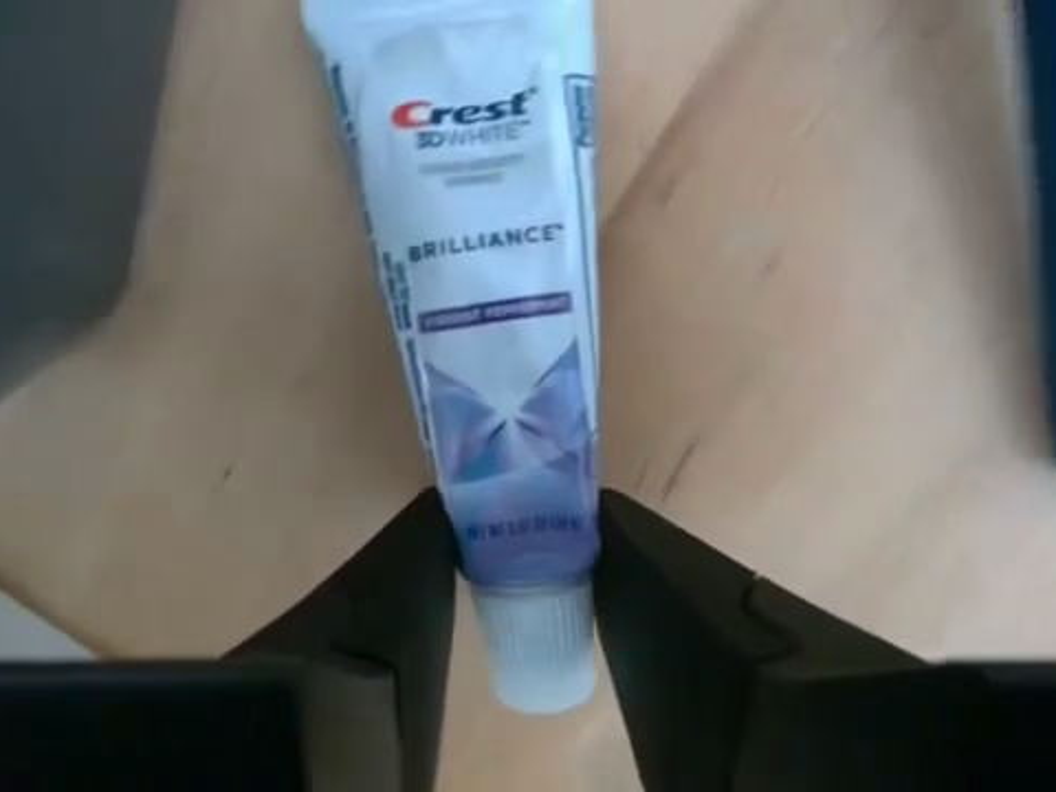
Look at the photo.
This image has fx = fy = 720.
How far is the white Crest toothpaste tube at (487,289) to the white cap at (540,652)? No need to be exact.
2 inches
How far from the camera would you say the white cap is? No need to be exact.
It's 4 inches away.
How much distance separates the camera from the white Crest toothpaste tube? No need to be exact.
Depth: 3 inches.
